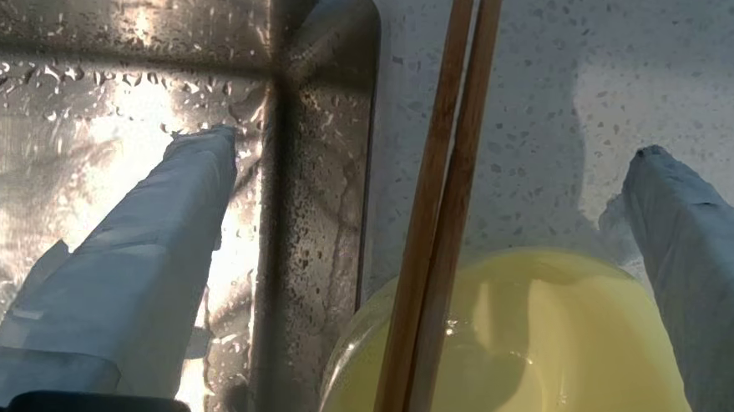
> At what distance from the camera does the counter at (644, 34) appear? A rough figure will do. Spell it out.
Twenty-one centimetres.
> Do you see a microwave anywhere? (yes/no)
No.
